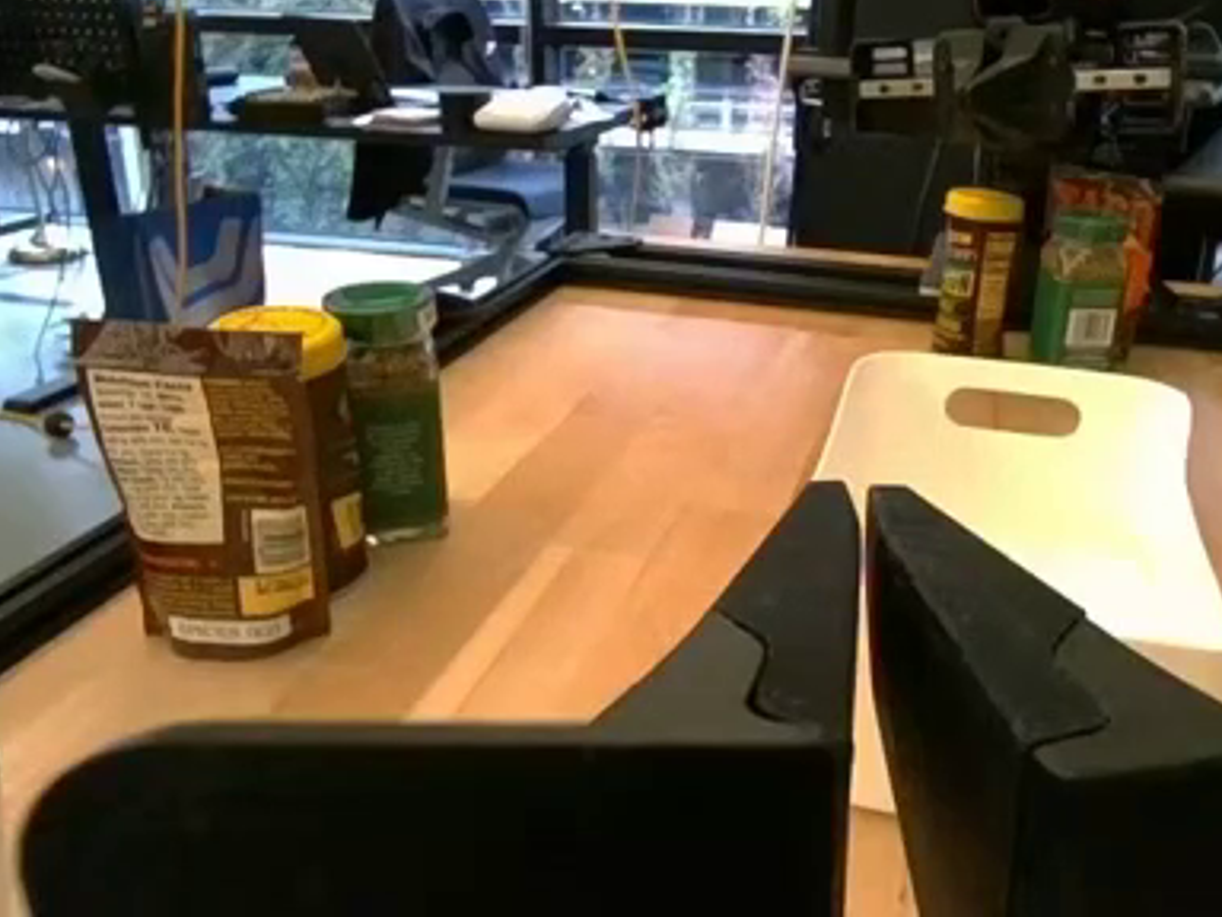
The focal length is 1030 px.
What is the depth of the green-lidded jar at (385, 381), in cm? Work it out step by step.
True size ≈ 11.2 cm
Opposite edges: (379, 286), (395, 540)
Size in the image = √((395 − 379)² + (540 − 286)²) = 255 px
Distance from the camera = focal length × true size ÷ size in the image = 1030 × 11.2 ÷ 255 = 45.2 cm
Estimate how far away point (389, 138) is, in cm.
207.1
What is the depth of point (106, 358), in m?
0.331
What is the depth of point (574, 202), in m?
2.416
